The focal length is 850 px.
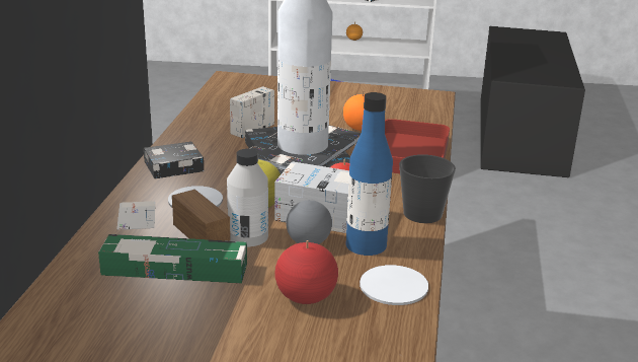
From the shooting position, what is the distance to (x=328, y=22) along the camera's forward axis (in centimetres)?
136.4

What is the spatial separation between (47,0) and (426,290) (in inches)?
32.05

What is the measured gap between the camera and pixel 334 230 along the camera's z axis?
1.277m

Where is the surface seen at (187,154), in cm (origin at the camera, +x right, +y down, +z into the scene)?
(-22.1, -4.4, 144.6)

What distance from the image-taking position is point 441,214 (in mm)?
1313

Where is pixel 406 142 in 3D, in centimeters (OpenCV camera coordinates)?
(16.3, -7.2, 158.0)

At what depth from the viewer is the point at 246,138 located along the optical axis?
5.087 feet

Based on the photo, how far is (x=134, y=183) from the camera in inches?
55.32

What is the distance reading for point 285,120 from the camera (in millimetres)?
1428

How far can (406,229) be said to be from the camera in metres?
1.288

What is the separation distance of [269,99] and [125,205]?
1.302 feet

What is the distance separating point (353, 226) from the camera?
1206 millimetres

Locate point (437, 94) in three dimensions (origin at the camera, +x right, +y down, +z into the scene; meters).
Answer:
(0.256, -0.185, 1.824)

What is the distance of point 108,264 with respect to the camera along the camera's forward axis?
114.5cm

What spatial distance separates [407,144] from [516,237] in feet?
4.546
